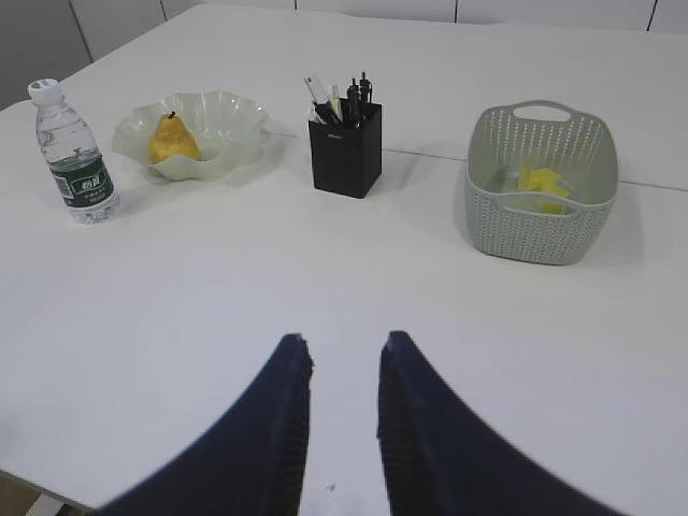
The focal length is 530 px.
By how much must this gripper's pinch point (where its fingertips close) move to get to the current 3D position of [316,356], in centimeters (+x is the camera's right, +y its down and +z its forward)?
(-2.7, 8.8, 37.9)

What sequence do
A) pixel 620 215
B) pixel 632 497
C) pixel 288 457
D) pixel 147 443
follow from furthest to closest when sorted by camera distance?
pixel 620 215 → pixel 147 443 → pixel 632 497 → pixel 288 457

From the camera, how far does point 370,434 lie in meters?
0.437

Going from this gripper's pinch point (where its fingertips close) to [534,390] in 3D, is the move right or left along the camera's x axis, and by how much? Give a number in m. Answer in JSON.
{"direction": "right", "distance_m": 0.165}

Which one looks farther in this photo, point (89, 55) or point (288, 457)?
point (89, 55)

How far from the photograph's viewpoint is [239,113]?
0.825 m

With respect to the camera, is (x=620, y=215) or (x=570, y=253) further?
(x=620, y=215)

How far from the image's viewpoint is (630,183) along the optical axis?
0.689 m

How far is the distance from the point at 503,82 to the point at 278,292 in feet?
2.020

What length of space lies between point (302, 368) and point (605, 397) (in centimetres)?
43.7

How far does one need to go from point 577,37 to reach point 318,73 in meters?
0.539

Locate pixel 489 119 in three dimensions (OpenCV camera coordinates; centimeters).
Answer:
(18.2, -14.9, 67.2)

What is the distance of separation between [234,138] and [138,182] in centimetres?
16.0

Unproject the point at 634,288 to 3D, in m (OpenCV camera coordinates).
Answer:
(0.297, 0.053, 0.548)

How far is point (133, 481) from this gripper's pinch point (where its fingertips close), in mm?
378

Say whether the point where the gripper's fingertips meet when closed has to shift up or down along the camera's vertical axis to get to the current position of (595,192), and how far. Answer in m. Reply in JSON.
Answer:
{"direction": "up", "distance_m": 0.076}

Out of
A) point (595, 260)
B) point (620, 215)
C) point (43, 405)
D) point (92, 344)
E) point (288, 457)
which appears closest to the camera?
point (288, 457)

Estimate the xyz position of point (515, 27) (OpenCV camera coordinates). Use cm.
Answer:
(36.7, -45.5, 115.2)

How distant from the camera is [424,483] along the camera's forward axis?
0.069 m

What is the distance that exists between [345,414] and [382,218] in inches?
10.84

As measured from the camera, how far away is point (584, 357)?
486 mm

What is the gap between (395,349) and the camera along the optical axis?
107mm

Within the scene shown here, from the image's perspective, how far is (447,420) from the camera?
8.1cm

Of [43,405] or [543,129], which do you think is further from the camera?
[543,129]

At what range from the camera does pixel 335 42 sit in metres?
1.142

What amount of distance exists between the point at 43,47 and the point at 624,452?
1.688 metres

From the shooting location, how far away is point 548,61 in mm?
1003
